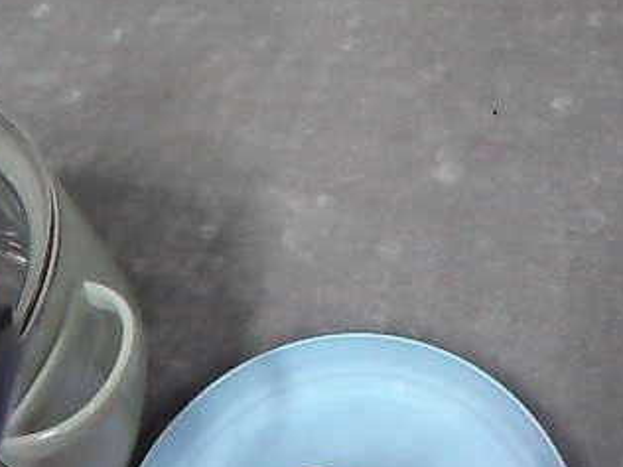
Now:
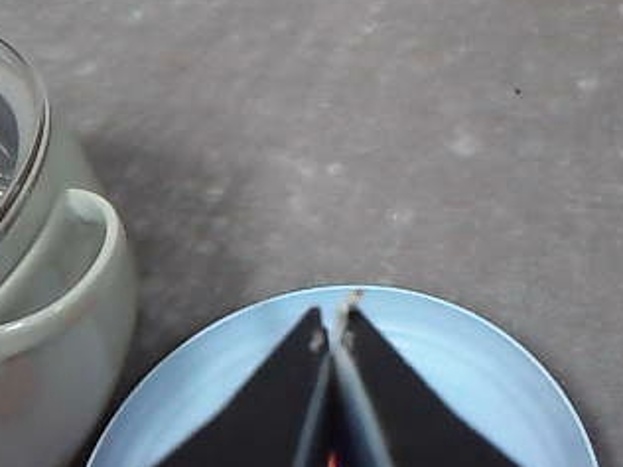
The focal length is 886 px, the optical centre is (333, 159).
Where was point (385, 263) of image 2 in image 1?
[377, 299]
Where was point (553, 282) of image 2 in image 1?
[535, 315]
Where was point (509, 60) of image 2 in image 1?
[485, 78]
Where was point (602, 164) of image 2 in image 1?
[577, 189]
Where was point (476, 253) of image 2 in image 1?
[462, 286]
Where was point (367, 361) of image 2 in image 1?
on the gripper
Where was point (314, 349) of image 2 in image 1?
on the gripper
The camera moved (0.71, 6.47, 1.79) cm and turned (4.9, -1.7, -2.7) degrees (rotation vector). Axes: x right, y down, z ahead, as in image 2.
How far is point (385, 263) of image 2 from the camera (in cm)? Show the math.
In image 1: (377, 299)
Lens distortion: small
With the camera's turn undone = (377, 299) rotated by (-4.9, 1.7, 2.7) degrees = (396, 381)
Shift in y = 381 - 263 = 118 px
Pixels from centre = 381 - 159 = 222 px
Depth = (focal length * move down - pixels from centre * move ahead) / shift = (886 * 6.47 - 222 * 1.79) / 118 = (5732.42 - 397.38) / 118 = 5335.04 / 118 = 45.2 cm
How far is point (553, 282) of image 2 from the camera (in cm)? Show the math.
In image 1: (535, 315)
Lens distortion: small
With the camera's turn undone = (535, 315) rotated by (-4.9, 1.7, 2.7) degrees = (557, 406)
Shift in y = 406 - 282 = 124 px
Pixels from centre = 406 - 159 = 247 px
Depth = (focal length * move down - pixels from centre * move ahead) / shift = (886 * 6.47 - 247 * 1.79) / 124 = (5732.42 - 442.13) / 124 = 5290.29 / 124 = 42.7 cm
